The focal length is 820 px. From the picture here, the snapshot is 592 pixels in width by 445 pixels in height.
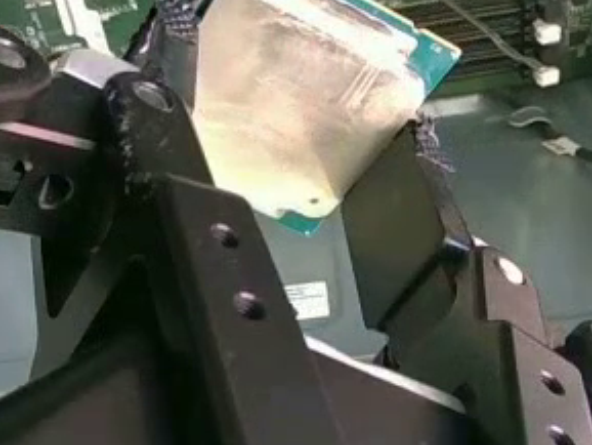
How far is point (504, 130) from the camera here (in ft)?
1.14

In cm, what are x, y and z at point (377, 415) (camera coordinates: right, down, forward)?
(0.8, 2.0, 8.6)

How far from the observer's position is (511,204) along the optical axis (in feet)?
1.02

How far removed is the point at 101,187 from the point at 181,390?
0.04 m

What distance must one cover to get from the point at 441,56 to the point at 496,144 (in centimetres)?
20.7

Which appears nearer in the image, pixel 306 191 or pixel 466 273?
pixel 466 273

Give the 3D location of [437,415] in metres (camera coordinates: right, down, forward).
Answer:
(0.015, 0.021, 0.092)

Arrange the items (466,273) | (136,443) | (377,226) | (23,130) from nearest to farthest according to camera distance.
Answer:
(136,443) → (23,130) → (466,273) → (377,226)

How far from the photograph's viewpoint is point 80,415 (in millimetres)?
67

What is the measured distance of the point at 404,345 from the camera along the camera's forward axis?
0.12 meters

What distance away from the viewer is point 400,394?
91 millimetres

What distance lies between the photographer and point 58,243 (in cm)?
10.8

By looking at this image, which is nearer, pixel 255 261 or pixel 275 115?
pixel 255 261

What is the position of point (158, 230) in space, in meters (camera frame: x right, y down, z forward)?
(-0.015, 0.001, 0.086)

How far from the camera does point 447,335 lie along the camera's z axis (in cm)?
11.5

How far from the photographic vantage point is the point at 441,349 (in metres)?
0.11

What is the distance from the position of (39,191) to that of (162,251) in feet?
0.10

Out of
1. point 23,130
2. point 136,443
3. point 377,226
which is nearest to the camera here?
point 136,443

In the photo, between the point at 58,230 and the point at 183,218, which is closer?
the point at 183,218

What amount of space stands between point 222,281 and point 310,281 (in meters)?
0.21

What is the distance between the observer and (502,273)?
0.12 m

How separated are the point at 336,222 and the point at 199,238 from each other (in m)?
0.23
